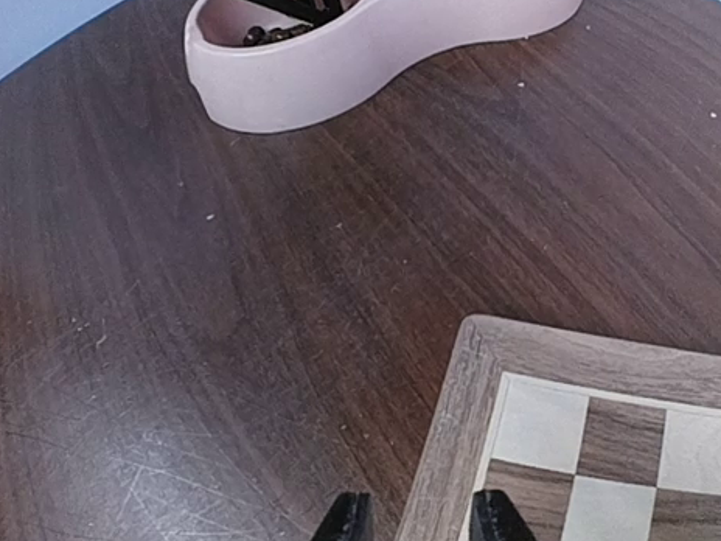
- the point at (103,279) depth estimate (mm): 284
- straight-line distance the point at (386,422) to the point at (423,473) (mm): 40
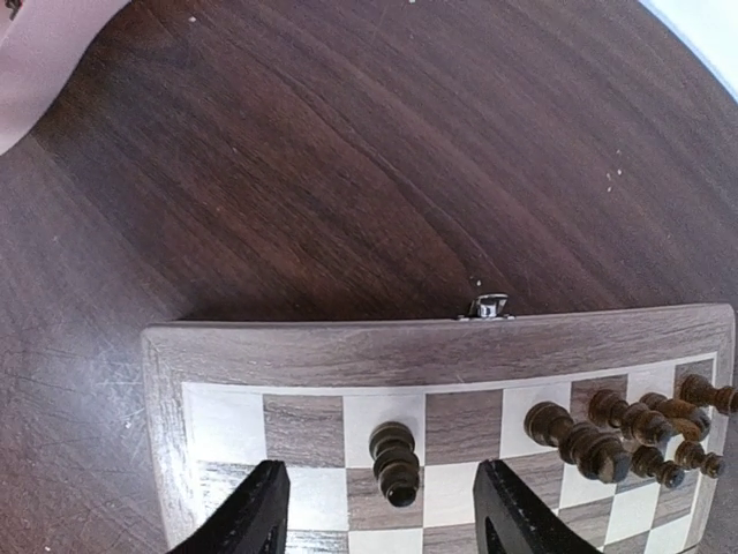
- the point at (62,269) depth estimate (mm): 163
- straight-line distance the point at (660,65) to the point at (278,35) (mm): 233
